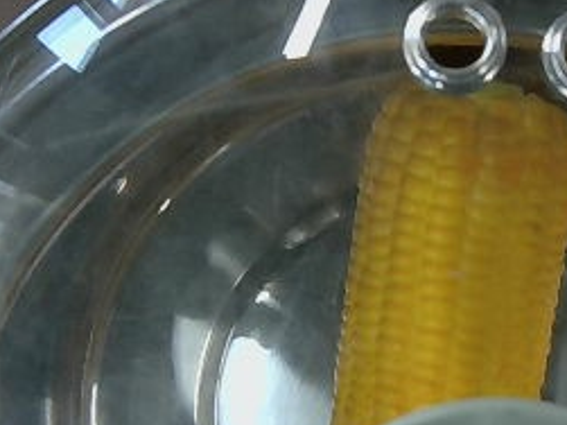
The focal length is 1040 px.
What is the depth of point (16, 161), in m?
0.186
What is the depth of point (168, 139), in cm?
20.4
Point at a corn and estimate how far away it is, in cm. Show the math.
Location: (448, 270)
Edge pixels: (349, 258), (558, 296)
Apparent size = √((558 − 349)² + (296 − 258)²) = 212 px
True size ≈ 5.0 cm
Distance = focal length × true size ÷ apparent size = 1040 × 5.0 ÷ 212 = 24.5 cm
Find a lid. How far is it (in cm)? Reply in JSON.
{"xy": [96, 333], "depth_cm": 23.4}
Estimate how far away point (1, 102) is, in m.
0.179
